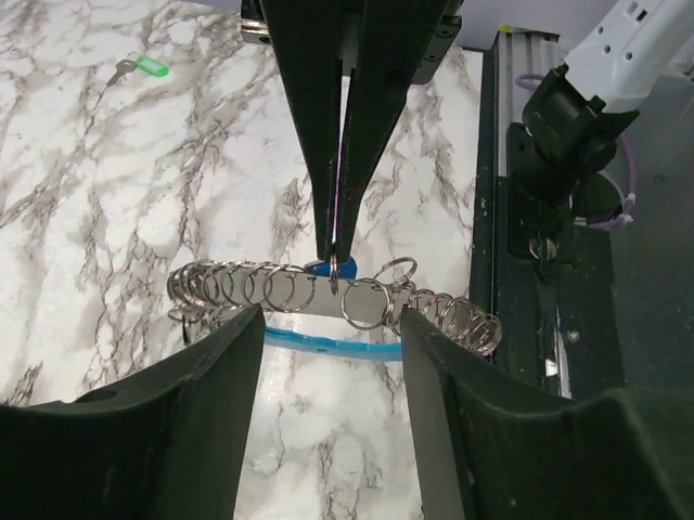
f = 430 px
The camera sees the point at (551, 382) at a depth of 39.5 cm.
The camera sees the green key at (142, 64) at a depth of 56.7 cm.
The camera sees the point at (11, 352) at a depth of 37.7 cm.
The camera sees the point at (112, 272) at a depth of 42.1 cm.
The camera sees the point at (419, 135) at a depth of 53.5 cm.
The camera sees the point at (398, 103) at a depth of 12.7 cm.
